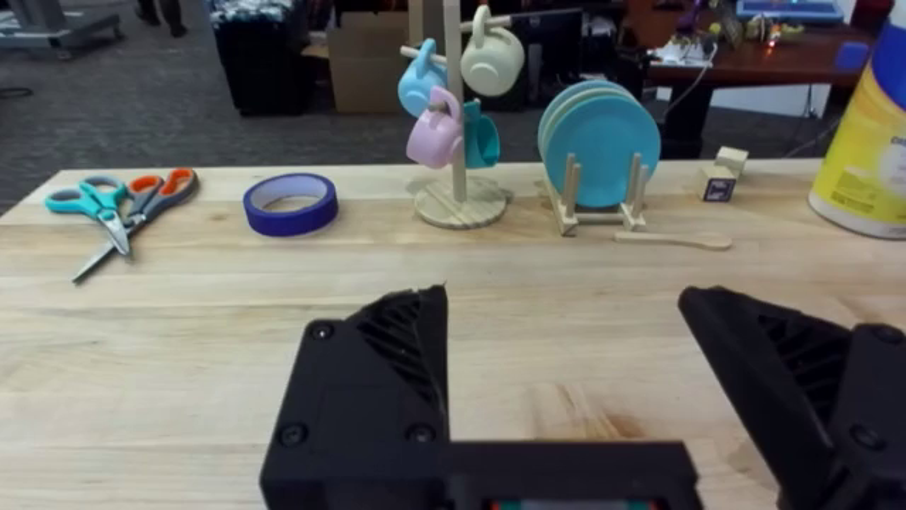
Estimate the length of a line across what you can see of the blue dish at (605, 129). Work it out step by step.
Physical span ≈ 11.4 cm
Edges: (556, 188), (647, 112)
Span in pixels = sqrt((647 - 556)^2 + (188 - 112)^2) = 119 px
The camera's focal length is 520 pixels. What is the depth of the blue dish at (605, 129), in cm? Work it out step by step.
Depth = focal length * physical span / span in pixels = 520 * 11.4 / 119 = 49.8 cm
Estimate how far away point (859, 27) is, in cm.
161.4
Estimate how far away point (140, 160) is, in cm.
271.3
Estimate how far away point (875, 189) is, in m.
0.493
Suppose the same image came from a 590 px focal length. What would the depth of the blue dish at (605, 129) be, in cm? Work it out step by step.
Depth = focal length * physical span / span in pixels = 590 * 11.4 / 119 = 56.5 cm
